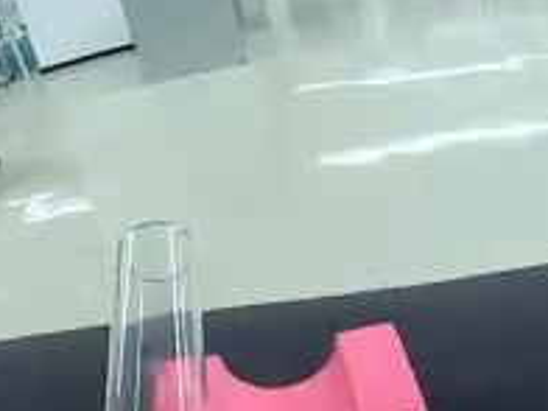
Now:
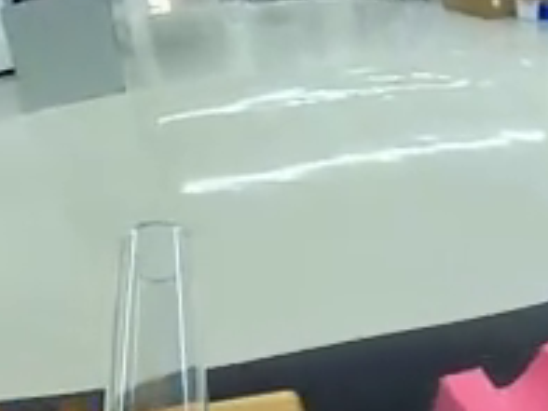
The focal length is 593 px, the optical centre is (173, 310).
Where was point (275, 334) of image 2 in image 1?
hidden
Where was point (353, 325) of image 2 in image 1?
hidden
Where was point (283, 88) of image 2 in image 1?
[409, 58]
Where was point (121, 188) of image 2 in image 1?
[235, 160]
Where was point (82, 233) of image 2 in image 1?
[190, 204]
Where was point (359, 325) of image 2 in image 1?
hidden
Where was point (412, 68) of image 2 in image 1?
[541, 39]
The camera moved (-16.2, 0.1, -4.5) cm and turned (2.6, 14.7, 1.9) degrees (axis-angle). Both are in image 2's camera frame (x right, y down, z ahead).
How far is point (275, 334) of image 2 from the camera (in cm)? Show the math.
In image 1: hidden, so can't triangulate
Depth: about 156.3 cm
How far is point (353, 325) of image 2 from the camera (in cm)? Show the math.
In image 1: hidden, so can't triangulate
Depth: about 154.1 cm
